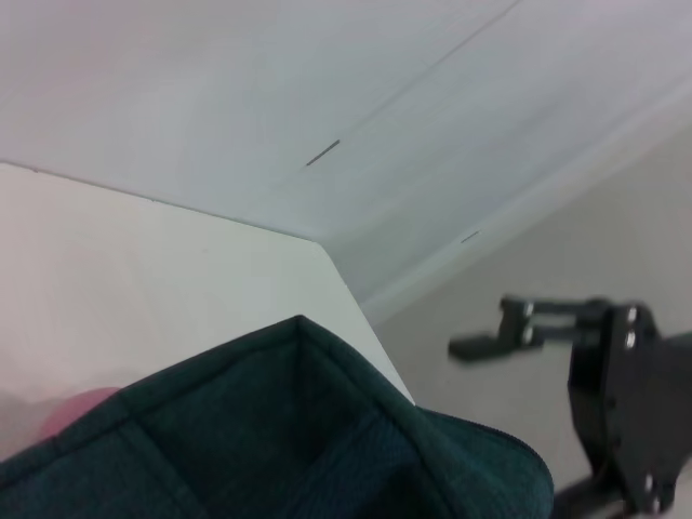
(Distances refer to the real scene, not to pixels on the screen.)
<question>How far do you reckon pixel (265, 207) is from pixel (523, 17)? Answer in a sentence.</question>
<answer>Pixel (265, 207) and pixel (523, 17) are 12.5 inches apart.</answer>
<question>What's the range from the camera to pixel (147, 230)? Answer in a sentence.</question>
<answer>Judging by eye, pixel (147, 230) is 21.9 inches from the camera.</answer>
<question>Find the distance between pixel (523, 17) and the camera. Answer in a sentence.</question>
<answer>The distance between the lens and pixel (523, 17) is 24.4 inches.</answer>
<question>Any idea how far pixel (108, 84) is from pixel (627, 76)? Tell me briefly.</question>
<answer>Straight-line distance, pixel (108, 84) to pixel (627, 76): 29.0 inches.</answer>
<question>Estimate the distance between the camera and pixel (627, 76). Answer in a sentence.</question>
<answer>Seen from the camera, pixel (627, 76) lies at a depth of 35.7 inches.</answer>
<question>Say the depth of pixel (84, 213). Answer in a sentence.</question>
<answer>From the viewpoint of this photo, pixel (84, 213) is 19.5 inches away.</answer>
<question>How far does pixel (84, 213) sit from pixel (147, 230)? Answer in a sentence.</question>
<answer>Measured point to point, pixel (147, 230) and pixel (84, 213) are 2.7 inches apart.</answer>
